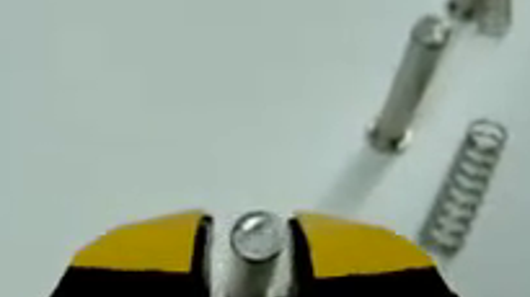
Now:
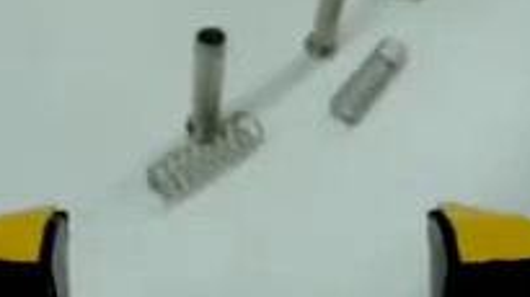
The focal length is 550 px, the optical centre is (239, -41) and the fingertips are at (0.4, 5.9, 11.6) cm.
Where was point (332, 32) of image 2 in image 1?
[409, 118]
